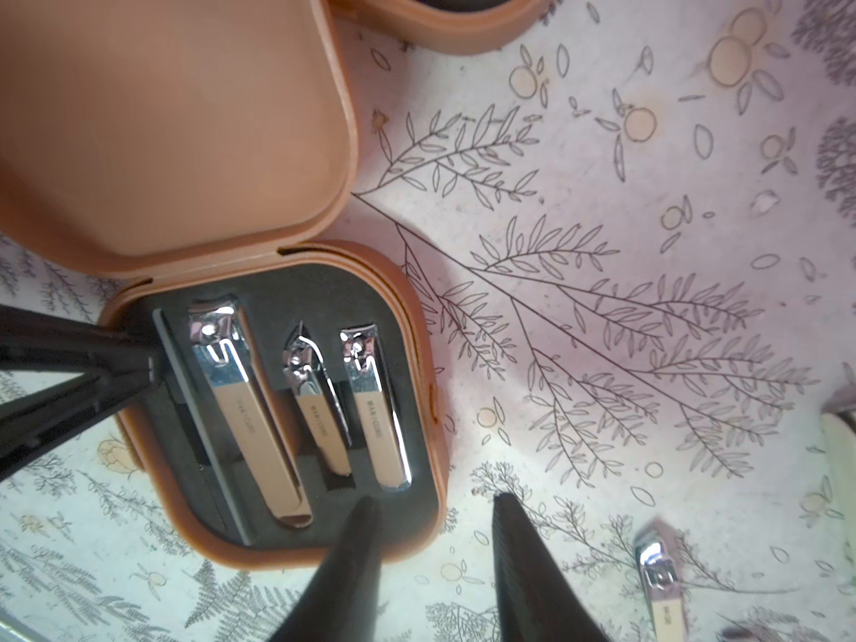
**Question:** Could you work out how the grey file near <205, 434> must move to reach the open brown case near <282, 556>, in terms of the camera's left/right, up/down and forward/back? Measure in cm. Roughly is fine.
**Answer:** right: 2, down: 5 and forward: 1

**Question:** Is the hand placed to the left of the small clipper near <660, 583>? Write 1 for yes and 0 for no.
**Answer:** 1

**Question:** Relative to the grey file near <205, 434>, is the small clipper near <660, 583> up or down in the image?
**Answer:** down

**Question:** Does 3 cm of forward motion undershoot the small clipper near <660, 583>, in terms of where the gripper's fingertips end up? Write 1 for yes and 0 for no.
**Answer:** 0

